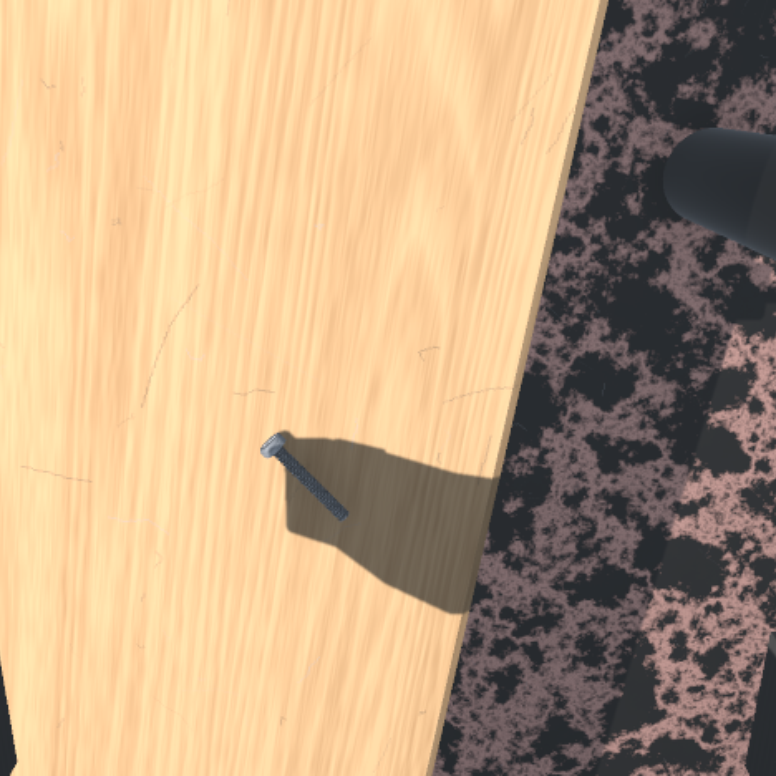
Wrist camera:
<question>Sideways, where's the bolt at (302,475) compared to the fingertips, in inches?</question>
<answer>0.7in left.</answer>
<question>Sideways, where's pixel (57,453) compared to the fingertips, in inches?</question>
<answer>2.8in left.</answer>
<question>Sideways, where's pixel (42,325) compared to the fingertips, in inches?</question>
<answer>2.8in left.</answer>
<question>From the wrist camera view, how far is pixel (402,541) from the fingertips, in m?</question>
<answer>0.082m.</answer>
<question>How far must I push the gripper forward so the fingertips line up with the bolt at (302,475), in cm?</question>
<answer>7.5cm.</answer>
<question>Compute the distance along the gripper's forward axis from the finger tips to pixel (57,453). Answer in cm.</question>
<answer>7.9cm.</answer>
